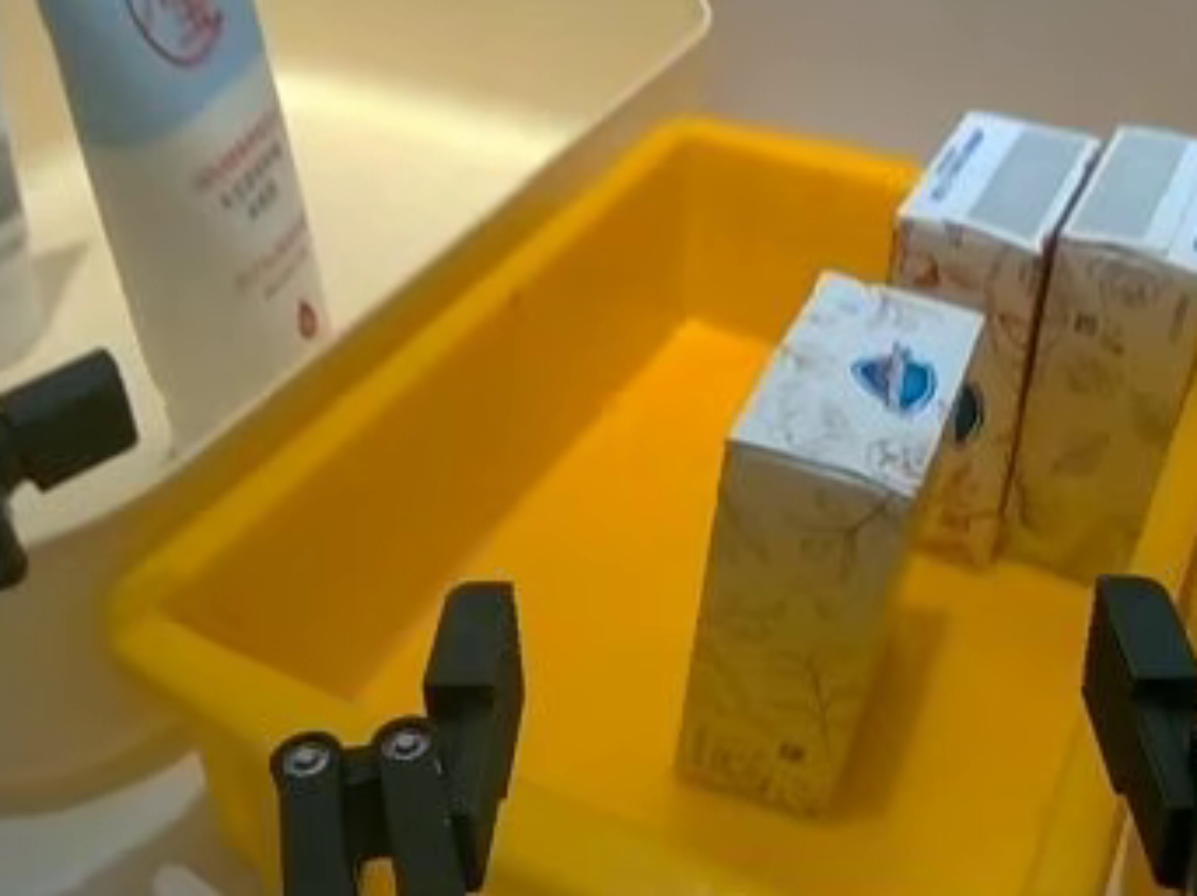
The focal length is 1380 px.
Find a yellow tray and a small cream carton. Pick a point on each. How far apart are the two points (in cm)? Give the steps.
Yellow tray: at (533, 446), depth ≈ 37.4 cm
Small cream carton: at (838, 435), depth ≈ 24.6 cm
Difference in the image plane ≈ 7.3 cm
Depth difference = 37.4 - 24.6 = 12.8 cm
Straight-line distance = sqrt(difference in the image plane^2 + depth difference^2) = sqrt(7.3^2 + 12.8^2) = 14.7 cm
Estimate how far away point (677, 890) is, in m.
0.211
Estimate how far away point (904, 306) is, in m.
0.280
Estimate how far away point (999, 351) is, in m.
0.320
